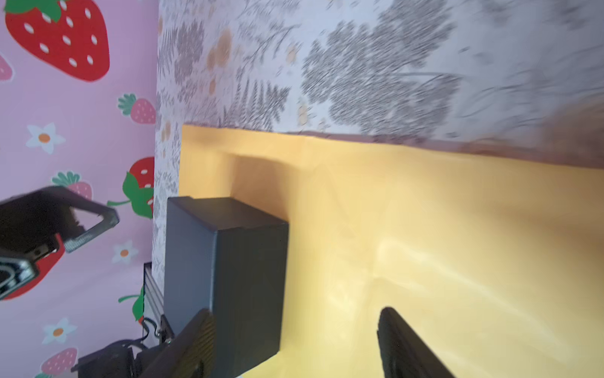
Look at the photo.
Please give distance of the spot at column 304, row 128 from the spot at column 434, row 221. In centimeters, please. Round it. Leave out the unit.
13
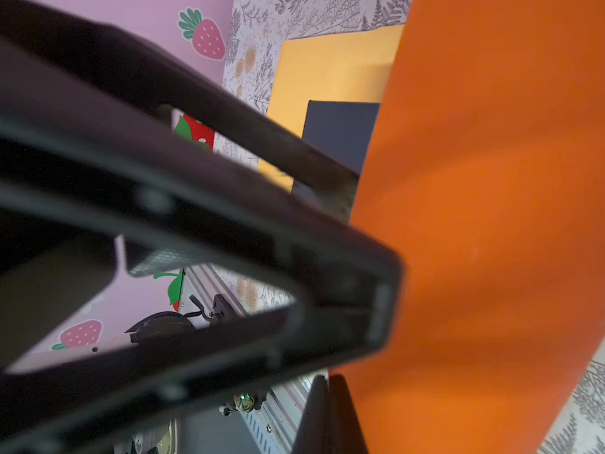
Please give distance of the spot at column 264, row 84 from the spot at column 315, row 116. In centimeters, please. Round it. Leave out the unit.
26
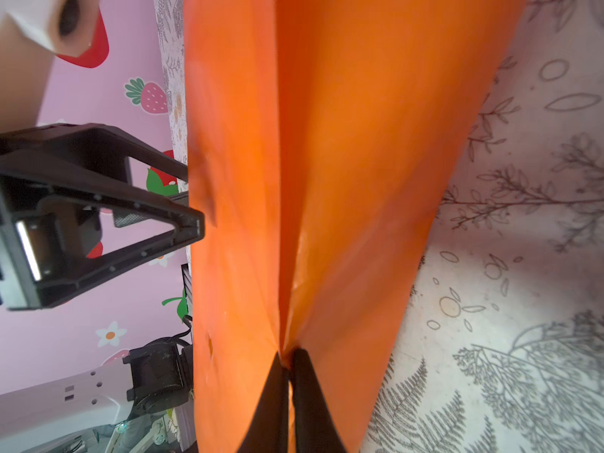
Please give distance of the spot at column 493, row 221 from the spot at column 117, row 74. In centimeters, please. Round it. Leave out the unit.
72
